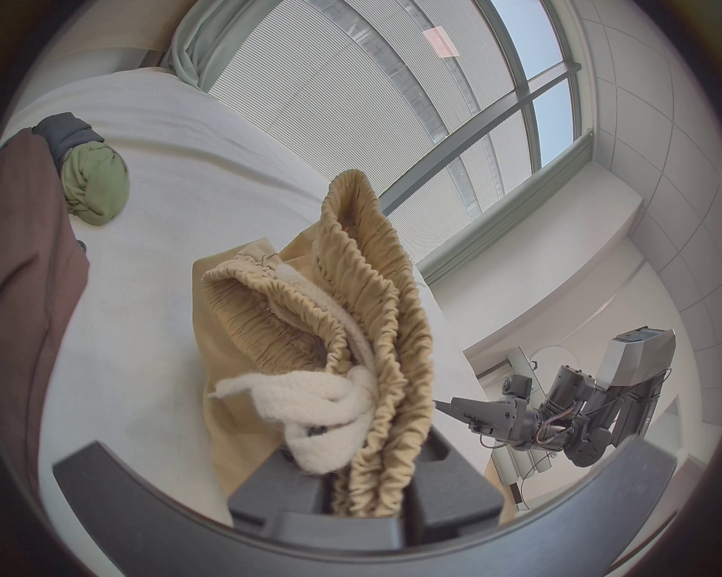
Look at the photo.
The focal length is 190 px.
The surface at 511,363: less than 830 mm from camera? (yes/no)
No.

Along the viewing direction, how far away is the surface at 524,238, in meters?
1.555 m or so.

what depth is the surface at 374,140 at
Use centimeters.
The camera is 103.4 cm from the surface at 374,140.

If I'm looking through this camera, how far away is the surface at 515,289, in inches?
I'd say 60.4 in.

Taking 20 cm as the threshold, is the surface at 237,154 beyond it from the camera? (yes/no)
Yes.

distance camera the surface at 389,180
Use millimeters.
Somewhere near 1289 mm.

